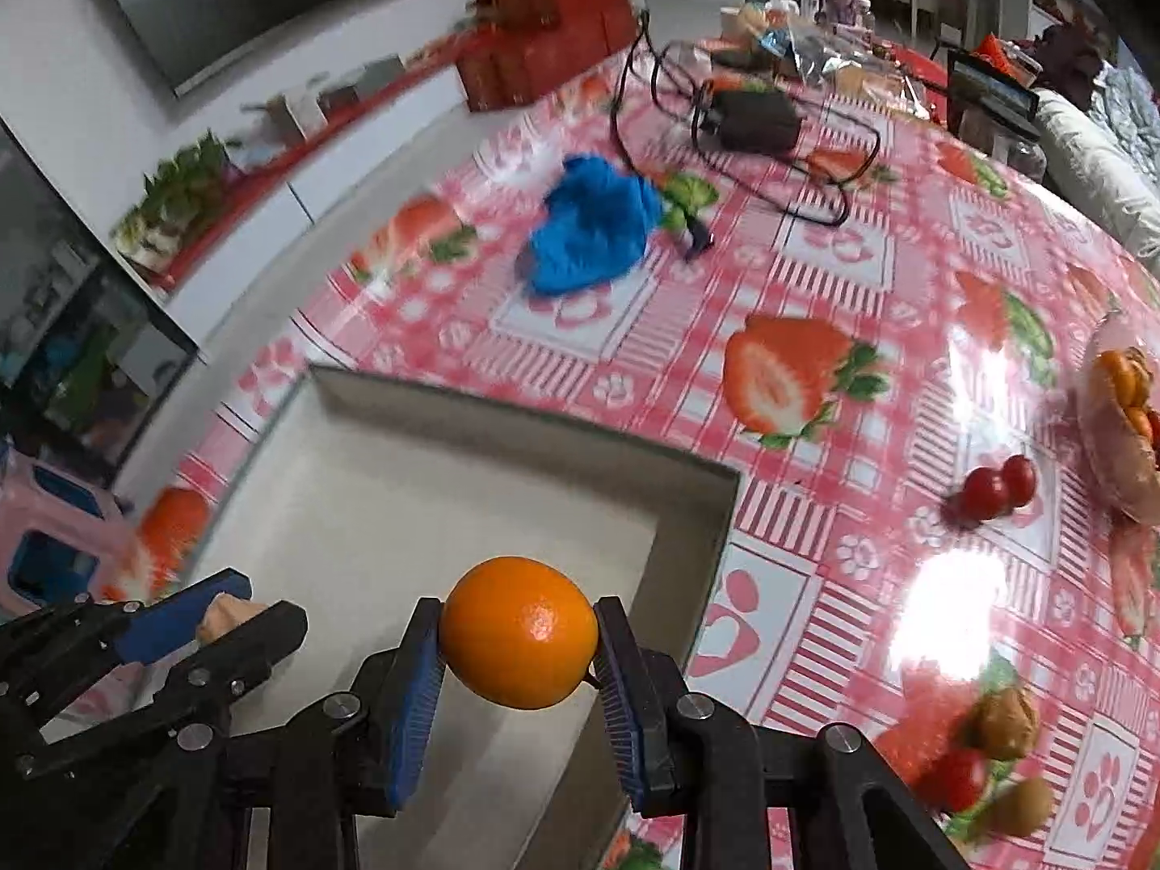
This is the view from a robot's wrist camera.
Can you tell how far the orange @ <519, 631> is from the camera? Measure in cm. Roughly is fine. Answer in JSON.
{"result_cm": 10}

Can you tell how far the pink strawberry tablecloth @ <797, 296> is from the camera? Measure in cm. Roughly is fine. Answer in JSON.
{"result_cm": 22}

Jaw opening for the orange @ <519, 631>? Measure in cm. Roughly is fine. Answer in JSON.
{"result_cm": 3}

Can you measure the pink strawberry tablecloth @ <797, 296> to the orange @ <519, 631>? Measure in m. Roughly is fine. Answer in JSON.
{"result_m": 0.23}

